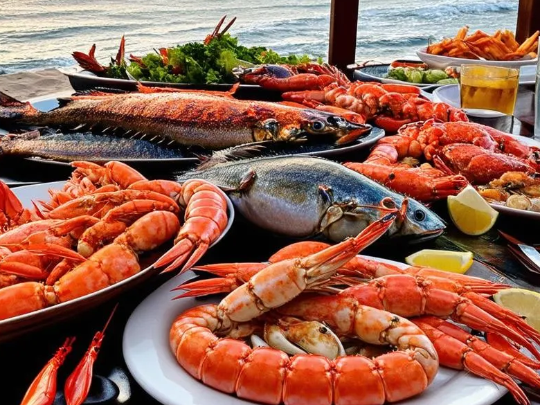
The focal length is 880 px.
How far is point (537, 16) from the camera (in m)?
1.967
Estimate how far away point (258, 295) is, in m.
0.713
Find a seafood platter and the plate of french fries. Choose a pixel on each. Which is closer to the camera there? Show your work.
Seafood platter: pixel (185, 67), depth: about 134.6 cm
Plate of french fries: pixel (480, 50), depth: about 153.3 cm
Comparison: 134.6 < 153.3
Answer: seafood platter
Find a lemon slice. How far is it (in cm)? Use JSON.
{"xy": [442, 259], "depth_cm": 80.9}
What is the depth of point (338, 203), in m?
0.813
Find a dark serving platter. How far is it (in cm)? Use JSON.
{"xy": [130, 84], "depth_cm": 130.0}
